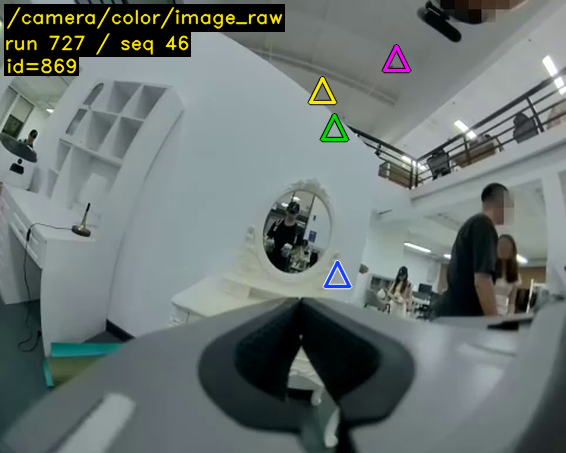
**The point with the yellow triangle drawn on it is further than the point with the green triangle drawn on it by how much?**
3.17m.

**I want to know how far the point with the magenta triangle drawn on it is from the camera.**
2.72m.

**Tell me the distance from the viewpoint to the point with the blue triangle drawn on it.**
1.15m.

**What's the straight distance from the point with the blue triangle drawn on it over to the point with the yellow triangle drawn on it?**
5.63m.

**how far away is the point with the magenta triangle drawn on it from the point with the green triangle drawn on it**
4.31m.

